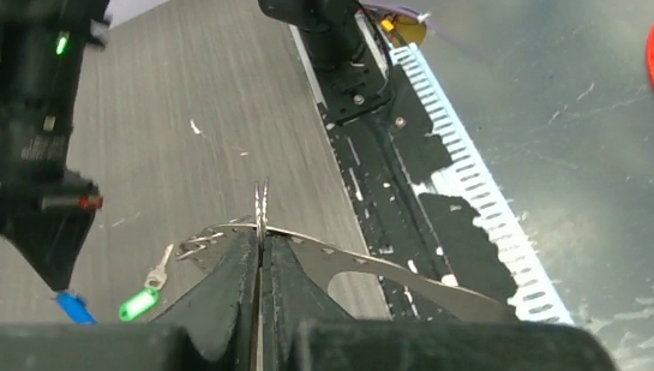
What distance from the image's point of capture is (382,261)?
46.9 cm

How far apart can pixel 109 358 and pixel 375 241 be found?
1.533ft

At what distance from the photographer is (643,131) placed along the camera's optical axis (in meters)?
0.480

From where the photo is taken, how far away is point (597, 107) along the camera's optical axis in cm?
50.3

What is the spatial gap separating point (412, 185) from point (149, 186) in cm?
31.0

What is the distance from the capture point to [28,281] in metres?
0.585

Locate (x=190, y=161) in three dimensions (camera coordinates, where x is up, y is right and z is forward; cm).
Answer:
(2.9, -16.5, 61.0)

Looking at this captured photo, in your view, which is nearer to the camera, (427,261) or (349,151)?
(427,261)

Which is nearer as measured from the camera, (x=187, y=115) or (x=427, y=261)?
(x=427, y=261)

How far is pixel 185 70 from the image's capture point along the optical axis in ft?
2.286

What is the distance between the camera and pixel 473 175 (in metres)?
0.501

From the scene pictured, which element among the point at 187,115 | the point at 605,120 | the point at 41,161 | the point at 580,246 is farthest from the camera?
the point at 187,115

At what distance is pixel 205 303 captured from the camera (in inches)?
3.51

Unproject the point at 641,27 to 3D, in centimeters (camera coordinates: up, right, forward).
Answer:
(15.3, 30.1, 53.4)

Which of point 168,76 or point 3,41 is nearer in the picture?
point 3,41

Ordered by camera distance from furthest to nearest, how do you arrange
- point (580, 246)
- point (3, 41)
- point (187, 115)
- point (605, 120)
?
point (187, 115) > point (605, 120) > point (580, 246) > point (3, 41)

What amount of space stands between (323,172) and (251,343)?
1.510 feet

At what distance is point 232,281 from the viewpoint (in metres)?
0.101

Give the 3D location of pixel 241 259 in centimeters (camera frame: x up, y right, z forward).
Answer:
(-1.7, -1.9, 11.5)

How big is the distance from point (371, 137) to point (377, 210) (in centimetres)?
8.7

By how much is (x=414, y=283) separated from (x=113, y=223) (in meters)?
0.359

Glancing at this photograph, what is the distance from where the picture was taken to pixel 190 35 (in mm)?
734

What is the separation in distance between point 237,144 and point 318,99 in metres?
0.109
